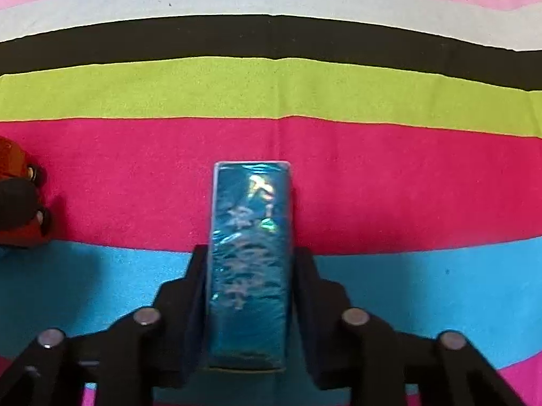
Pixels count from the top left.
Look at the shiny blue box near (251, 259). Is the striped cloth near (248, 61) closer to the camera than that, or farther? farther
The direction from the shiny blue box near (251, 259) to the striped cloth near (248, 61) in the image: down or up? up
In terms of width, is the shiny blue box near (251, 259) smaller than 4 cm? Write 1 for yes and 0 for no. 1
